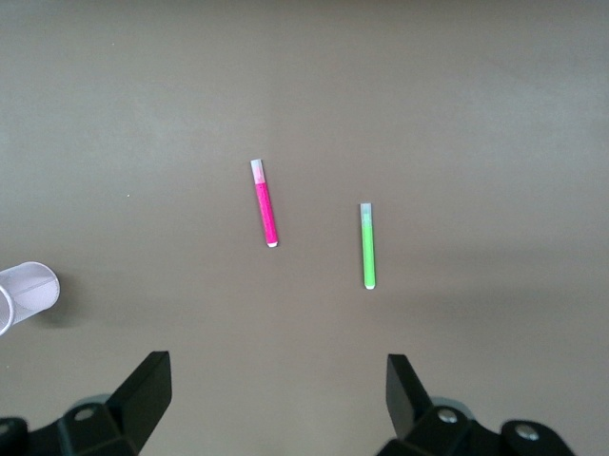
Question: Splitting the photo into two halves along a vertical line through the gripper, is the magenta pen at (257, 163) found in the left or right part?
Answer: Left.

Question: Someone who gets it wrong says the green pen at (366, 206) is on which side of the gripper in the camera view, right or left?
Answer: Left.

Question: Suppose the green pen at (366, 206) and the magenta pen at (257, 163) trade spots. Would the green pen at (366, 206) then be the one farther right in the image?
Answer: No.

